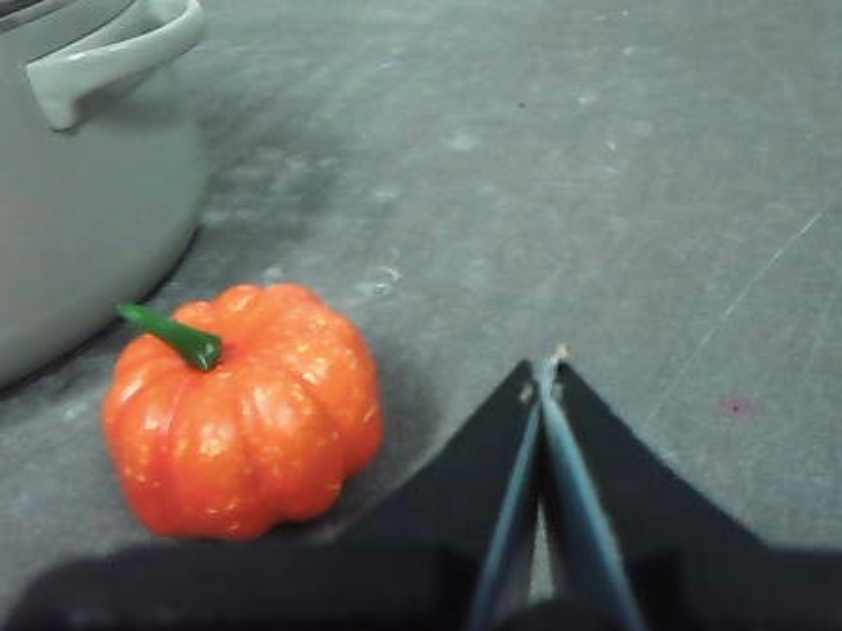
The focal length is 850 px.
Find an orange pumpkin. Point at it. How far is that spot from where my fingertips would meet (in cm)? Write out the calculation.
Where the fingertips would meet: at (541, 381), depth ≈ 13.4 cm
Orange pumpkin: at (240, 407), depth ≈ 23.9 cm
Forward = object depth - fingertip depth = 23.9 - 13.4 = 10.5 cm
Right of the fingertips ≈ -8.5 cm
Down from the fingertips ≈ 2.8 cm
Distance = sqrt(forward^2 + right^2 + down^2) = sqrt(10.5^2 + (-8.5)^2 + 2.8^2) = 13.8 cm
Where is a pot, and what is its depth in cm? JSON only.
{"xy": [64, 149], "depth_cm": 29.4}
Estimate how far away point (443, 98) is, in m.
0.534
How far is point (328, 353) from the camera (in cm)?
25.5
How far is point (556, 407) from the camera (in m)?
0.109
